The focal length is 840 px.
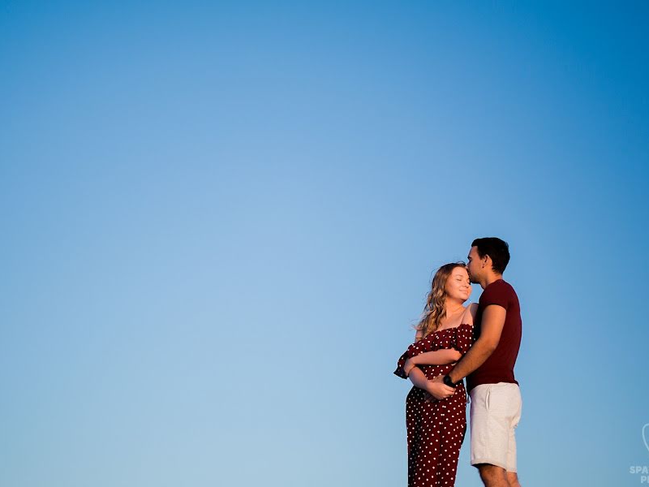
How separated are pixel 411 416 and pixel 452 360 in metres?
0.66

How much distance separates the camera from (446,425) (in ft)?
23.4

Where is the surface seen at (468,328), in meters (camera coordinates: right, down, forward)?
(1.26, 0.74, 7.34)

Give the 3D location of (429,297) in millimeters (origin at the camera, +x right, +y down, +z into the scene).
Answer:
(982, 504, 7863)

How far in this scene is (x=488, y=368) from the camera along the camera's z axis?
692cm

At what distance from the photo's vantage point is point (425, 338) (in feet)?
24.9

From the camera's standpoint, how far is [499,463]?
21.8 feet

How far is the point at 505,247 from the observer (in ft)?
24.4

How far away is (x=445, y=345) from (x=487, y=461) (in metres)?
1.13

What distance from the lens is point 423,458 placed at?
280 inches

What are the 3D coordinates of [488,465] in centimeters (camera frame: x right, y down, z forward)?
(131, 176, 669)

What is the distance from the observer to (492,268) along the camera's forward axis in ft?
24.0

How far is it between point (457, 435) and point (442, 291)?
4.44ft

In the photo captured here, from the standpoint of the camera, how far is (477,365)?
6.82 metres

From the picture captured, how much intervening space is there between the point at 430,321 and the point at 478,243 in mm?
861

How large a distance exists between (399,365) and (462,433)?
891mm

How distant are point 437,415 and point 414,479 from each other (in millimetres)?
571

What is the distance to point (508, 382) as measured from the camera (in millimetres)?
6894
